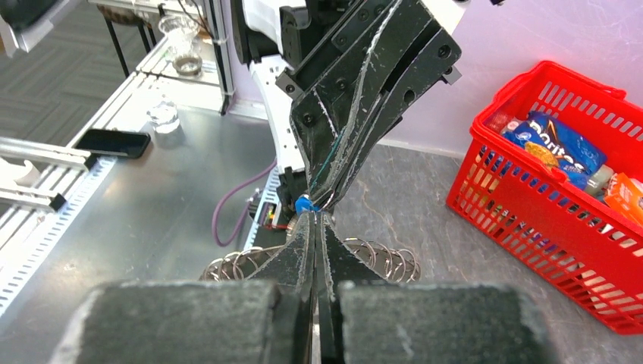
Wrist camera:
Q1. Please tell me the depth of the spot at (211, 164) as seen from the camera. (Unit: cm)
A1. 73.9

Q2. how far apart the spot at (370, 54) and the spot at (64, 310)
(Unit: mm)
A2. 637

